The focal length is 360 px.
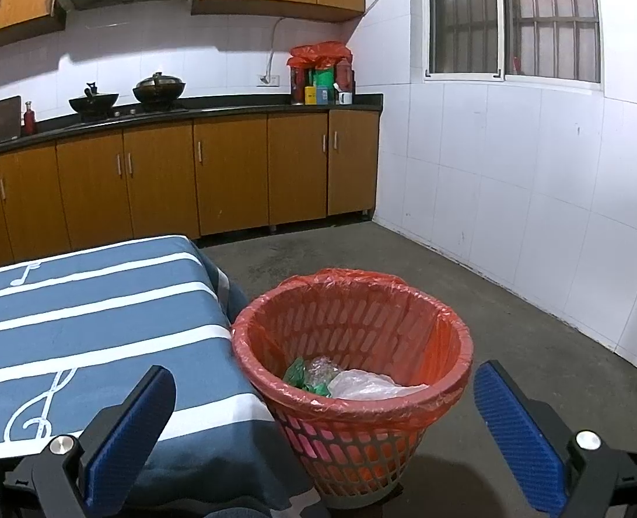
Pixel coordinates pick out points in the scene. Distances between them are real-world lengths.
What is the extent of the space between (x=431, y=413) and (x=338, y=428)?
3.50 inches

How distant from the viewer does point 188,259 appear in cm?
60.9

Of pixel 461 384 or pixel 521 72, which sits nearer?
pixel 461 384

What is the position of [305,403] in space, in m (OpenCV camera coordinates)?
(-0.012, 0.127, 0.299)

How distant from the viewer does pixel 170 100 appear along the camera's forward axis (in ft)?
5.94

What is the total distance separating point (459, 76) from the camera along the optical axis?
1.62 m

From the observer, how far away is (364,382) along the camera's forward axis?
1.290ft

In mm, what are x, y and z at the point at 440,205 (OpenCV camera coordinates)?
(665, -294, 1869)

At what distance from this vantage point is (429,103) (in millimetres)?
1790

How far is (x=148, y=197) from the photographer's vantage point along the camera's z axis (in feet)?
5.69

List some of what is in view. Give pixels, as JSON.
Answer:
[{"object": "red mesh trash basket", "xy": [352, 386]}]

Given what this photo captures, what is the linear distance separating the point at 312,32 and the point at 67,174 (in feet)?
6.39

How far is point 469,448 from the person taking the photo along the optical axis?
2.501 ft

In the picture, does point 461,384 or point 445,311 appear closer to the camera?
point 461,384

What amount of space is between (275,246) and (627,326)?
1.79 meters

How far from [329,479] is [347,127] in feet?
6.71

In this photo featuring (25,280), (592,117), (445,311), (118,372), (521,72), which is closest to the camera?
(118,372)

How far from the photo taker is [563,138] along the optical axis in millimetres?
1139
